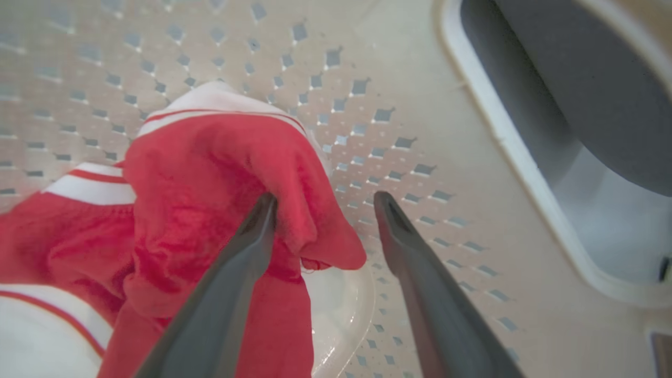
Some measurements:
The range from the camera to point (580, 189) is 293 mm.
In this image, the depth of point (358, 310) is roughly 174 mm.
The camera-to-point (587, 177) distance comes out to 295 mm.
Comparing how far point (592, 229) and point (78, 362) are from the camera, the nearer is point (78, 362).
